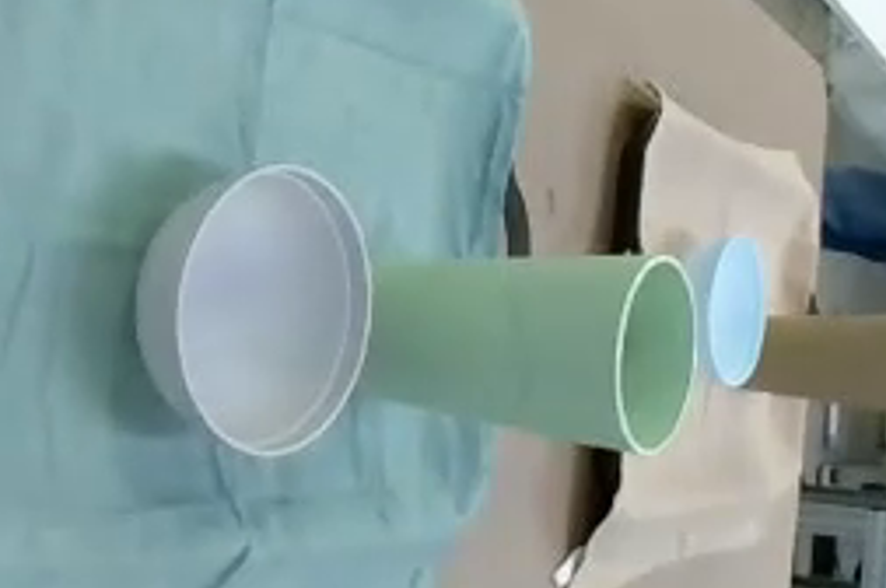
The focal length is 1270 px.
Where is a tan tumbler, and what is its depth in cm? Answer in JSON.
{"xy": [835, 358], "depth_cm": 104.3}
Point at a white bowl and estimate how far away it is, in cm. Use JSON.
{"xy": [257, 267], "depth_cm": 55.4}
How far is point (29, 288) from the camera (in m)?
0.46
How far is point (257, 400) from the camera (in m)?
0.55
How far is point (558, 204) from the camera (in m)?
0.96
